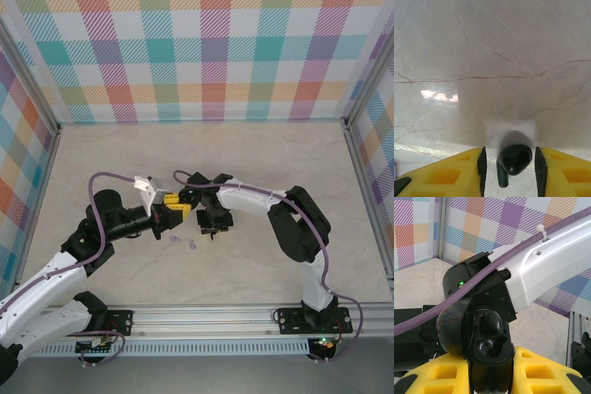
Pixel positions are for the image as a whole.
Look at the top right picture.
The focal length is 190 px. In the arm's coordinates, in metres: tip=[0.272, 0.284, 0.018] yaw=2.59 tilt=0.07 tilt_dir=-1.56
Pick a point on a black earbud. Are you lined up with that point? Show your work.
Black earbud: at (517, 158)
Where the gripper would land: (510, 156)
Offset right in the image: about 0.003 m
Offset up in the image: about 0.001 m
Image right, in the arm's axes = (cos(yaw), sin(yaw)) = (cos(2.59), sin(2.59)) = (-0.852, 0.524)
Image up, in the arm's axes = (-sin(yaw), cos(yaw)) = (-0.524, -0.852)
Move = offset right * image right + offset up * image up = 0.003 * (-0.852, 0.524) + 0.001 * (-0.524, -0.852) = (-0.003, 0.001) m
Target = tip + move = (0.272, 0.284) + (-0.003, 0.001) = (0.269, 0.285) m
Distance to move = sqrt((-0.003)^2 + 0.001^2) = 0.003 m
Lined up (within 0.02 m)? 0.003 < 0.02, so yes
